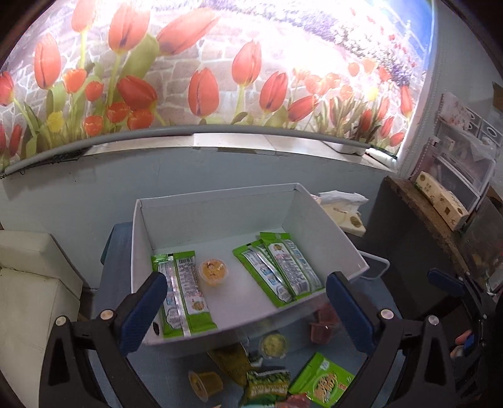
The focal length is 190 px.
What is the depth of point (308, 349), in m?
0.237
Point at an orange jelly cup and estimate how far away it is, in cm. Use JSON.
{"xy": [213, 271], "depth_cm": 28.8}
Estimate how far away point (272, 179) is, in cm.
49.4
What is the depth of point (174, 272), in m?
0.288
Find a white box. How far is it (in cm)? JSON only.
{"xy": [220, 204], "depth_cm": 32.2}
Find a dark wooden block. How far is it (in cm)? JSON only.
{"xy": [409, 220], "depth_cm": 90.2}
